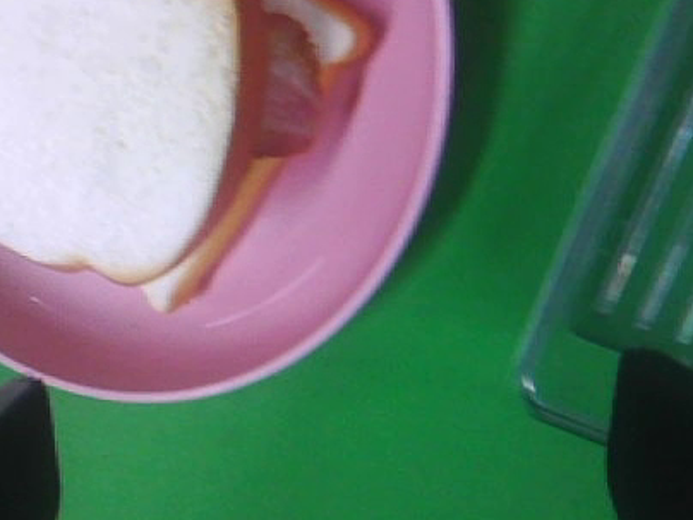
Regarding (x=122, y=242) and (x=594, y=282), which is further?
(x=594, y=282)

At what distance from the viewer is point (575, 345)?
255 mm

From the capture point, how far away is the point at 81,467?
12.62 inches

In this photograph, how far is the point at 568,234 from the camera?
0.246 metres

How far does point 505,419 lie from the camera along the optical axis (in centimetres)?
26.8

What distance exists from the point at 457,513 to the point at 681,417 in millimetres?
192

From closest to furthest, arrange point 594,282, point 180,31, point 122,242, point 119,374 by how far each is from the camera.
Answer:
point 180,31 < point 122,242 < point 594,282 < point 119,374

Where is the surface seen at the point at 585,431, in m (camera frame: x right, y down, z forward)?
(0.071, 0.050, 0.262)

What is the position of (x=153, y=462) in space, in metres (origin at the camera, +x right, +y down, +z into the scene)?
(-0.069, 0.072, 0.310)

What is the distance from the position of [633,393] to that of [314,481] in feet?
0.647

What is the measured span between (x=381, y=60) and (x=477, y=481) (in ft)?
0.438

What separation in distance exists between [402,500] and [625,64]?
0.152 m

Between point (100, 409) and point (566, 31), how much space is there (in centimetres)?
20.4

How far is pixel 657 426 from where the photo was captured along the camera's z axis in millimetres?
105

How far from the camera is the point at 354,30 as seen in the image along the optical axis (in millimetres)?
229

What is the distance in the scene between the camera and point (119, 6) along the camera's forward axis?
20.7 cm

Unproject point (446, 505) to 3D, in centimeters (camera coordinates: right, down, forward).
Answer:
(3.2, 7.8, 28.1)

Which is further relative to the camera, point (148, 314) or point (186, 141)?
point (148, 314)

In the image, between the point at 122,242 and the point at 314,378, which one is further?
the point at 314,378

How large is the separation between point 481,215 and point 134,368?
12.0 cm

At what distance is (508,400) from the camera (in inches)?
10.46

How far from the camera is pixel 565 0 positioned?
23.0 cm

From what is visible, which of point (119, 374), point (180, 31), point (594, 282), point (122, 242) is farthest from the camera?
point (119, 374)
